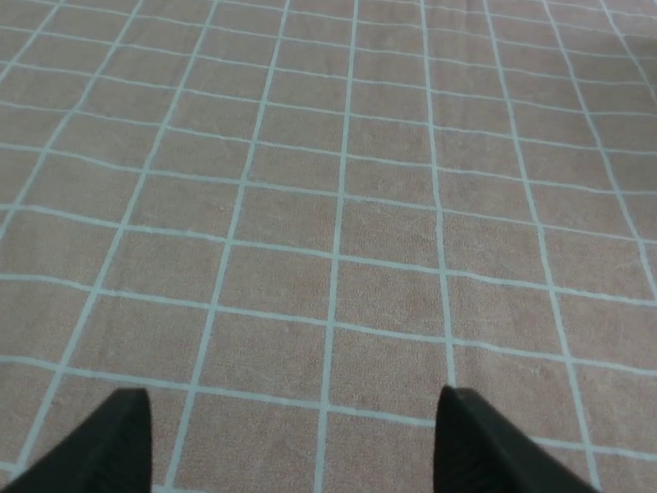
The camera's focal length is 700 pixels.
> Farther one, the point at (x=522, y=370) or the point at (x=349, y=233)?
point at (x=349, y=233)
> Which one is deeper in the image, the point at (x=377, y=12) or the point at (x=618, y=487)?
point at (x=377, y=12)
> Estimate depth: the point at (x=407, y=58). I need it in centimetres. Leave out the unit.
45.0
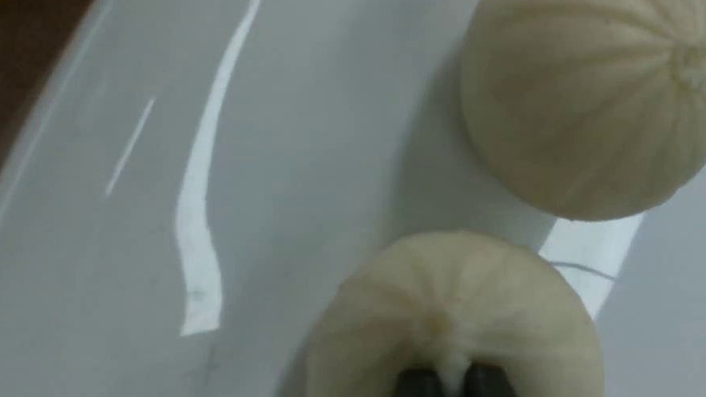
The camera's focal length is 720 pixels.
> Farther one, the point at (x=450, y=129) or the point at (x=519, y=287)?
point at (x=450, y=129)
> Which one is deeper in the image, the point at (x=528, y=387) or the point at (x=651, y=343)?
point at (x=651, y=343)
> Estimate depth: the point at (x=546, y=42). I need it in centimetres. Leave out the unit.
11.5
